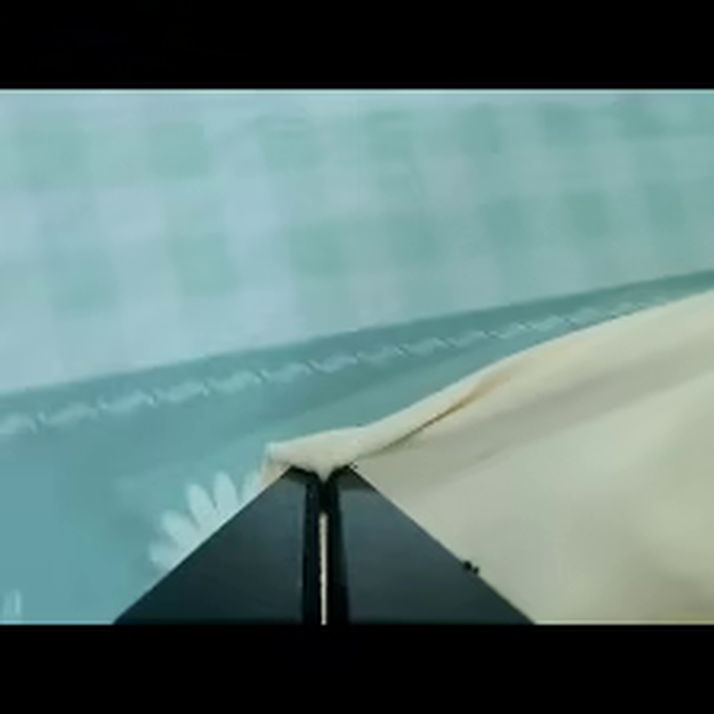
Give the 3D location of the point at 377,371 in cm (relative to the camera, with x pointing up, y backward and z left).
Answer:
(-0.1, -51.3, -3.0)

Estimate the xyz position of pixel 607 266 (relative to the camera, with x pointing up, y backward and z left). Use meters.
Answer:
(0.080, -0.595, -0.213)

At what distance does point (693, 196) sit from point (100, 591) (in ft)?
1.803

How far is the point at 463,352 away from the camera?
537mm

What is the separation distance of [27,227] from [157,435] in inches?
5.83

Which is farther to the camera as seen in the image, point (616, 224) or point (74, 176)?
point (616, 224)

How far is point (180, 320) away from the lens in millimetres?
479

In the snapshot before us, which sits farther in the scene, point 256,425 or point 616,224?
point 616,224

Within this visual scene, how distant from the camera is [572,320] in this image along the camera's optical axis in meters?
0.573

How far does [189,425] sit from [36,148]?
19.7 centimetres

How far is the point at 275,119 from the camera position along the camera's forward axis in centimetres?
53.2

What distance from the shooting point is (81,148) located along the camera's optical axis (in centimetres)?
48.5

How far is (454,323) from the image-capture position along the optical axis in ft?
1.770

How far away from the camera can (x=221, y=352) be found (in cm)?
48.3

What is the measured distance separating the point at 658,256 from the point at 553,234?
0.322ft

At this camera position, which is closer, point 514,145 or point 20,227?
point 20,227

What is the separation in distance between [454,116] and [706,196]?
0.235 meters

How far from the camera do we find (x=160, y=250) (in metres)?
0.485

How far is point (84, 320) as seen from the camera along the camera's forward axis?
0.461 m

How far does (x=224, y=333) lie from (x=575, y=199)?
0.302 metres

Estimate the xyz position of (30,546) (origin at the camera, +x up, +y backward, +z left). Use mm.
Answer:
(-99, -426, 168)
